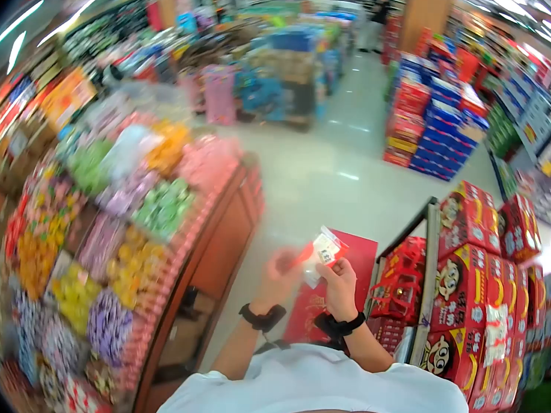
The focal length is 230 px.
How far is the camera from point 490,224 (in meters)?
0.545

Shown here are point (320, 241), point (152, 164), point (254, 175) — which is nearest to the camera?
point (320, 241)

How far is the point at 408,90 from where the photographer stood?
1585 millimetres

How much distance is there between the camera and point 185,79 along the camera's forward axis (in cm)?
215.9

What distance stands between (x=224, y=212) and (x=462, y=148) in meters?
2.010

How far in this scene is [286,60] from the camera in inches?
64.20

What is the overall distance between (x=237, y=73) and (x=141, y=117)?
119.5 cm

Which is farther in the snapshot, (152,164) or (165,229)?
(152,164)

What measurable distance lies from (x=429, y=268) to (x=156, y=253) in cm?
106.7

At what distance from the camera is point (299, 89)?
6.038ft

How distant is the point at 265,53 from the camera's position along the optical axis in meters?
1.661

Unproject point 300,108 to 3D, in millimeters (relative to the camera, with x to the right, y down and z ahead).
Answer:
(214, -908, 1972)

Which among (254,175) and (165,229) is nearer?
(165,229)

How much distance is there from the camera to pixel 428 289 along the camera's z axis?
2.153 feet

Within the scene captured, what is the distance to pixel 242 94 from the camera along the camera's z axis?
205.7cm

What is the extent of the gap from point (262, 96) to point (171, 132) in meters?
1.228

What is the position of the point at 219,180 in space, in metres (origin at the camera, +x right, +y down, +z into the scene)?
(-0.264, -0.120, 1.048)

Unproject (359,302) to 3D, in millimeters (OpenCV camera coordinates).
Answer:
(563, 663, 1388)

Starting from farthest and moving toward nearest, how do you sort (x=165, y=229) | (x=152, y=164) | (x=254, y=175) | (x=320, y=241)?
(x=254, y=175)
(x=152, y=164)
(x=165, y=229)
(x=320, y=241)

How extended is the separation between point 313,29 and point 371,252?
81.98 inches

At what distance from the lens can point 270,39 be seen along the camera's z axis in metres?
1.629

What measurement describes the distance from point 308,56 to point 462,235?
1.809 meters

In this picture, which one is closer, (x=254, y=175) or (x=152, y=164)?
(x=152, y=164)
